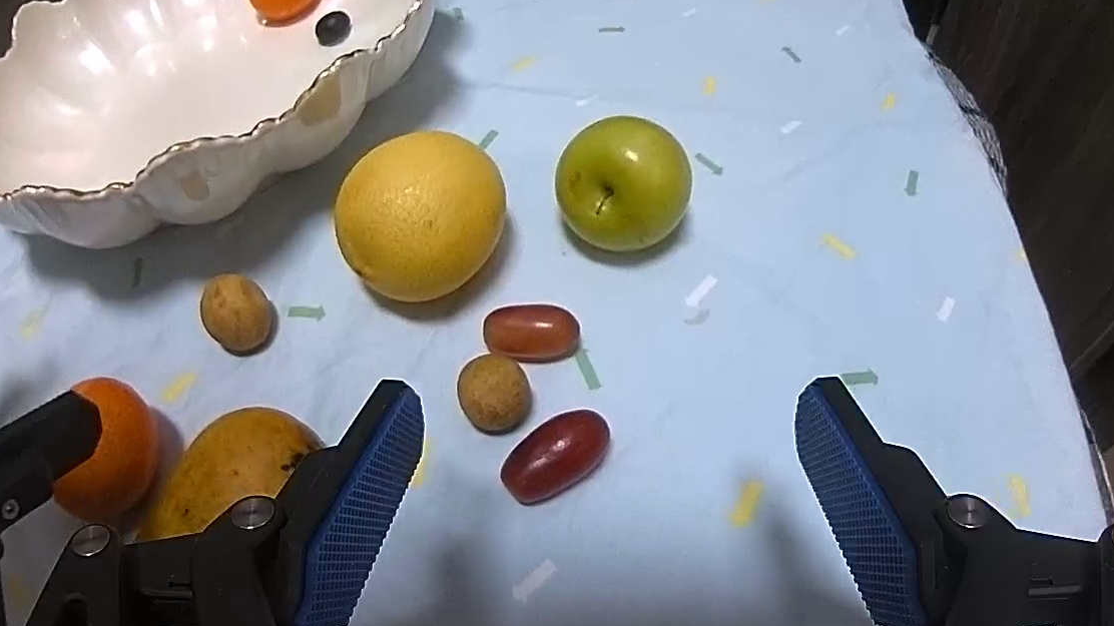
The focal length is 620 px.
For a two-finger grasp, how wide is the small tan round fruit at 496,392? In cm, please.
roughly 2.0 cm
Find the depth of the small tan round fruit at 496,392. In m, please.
roughly 0.168 m
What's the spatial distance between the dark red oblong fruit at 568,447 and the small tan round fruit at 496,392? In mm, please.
roughly 26 mm
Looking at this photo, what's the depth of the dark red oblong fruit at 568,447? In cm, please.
roughly 16.0 cm
